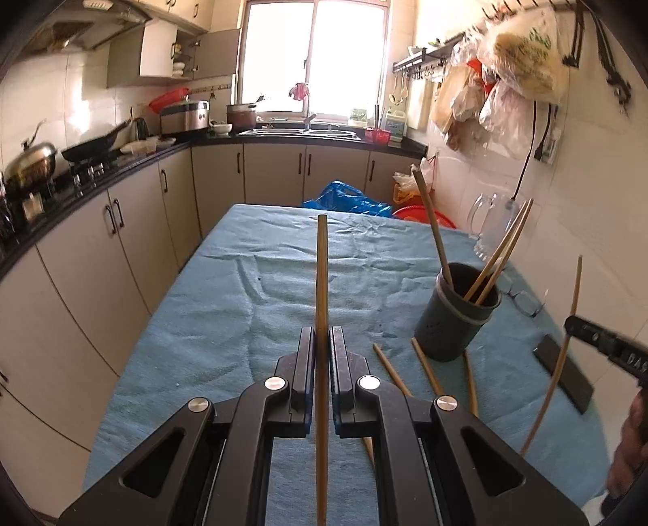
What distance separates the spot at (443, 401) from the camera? 0.063 m
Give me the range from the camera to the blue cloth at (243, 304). 0.320 m
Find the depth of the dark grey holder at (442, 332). 0.253 m
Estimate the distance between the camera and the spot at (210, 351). 0.254 m
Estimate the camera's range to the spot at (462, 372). 0.260 m
